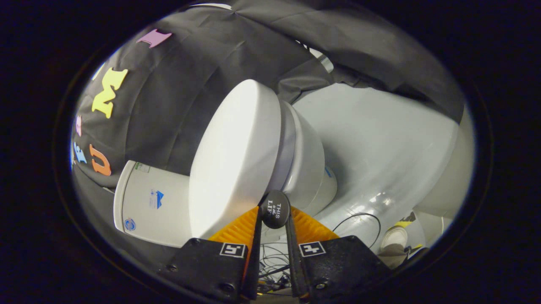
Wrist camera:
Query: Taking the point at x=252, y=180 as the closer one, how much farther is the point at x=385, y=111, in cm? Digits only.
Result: 23.1
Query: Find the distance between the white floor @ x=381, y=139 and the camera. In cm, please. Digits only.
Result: 35.7
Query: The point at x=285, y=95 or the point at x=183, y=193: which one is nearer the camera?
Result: point at x=183, y=193
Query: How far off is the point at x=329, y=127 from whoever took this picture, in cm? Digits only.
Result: 54.1
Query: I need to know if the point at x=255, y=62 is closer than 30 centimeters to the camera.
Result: Nope.
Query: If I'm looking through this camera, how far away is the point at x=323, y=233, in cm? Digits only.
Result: 8.3
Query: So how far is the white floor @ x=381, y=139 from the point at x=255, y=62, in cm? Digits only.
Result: 82.5
